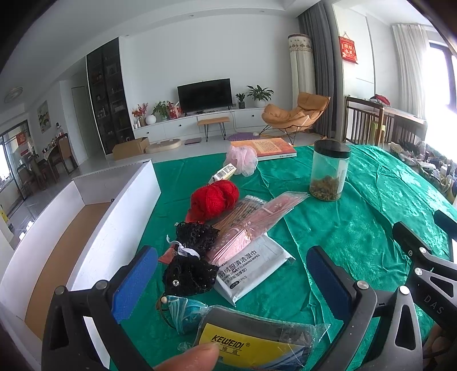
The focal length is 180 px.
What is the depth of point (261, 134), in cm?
233.8
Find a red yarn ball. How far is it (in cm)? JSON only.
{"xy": [214, 197], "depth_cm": 31.3}
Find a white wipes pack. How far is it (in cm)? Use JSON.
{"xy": [254, 268], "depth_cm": 22.6}
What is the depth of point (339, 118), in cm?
204.1
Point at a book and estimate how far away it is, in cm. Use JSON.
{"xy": [266, 147], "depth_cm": 58.5}
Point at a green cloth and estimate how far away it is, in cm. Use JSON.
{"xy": [357, 228], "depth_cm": 27.3}
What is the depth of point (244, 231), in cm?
25.3
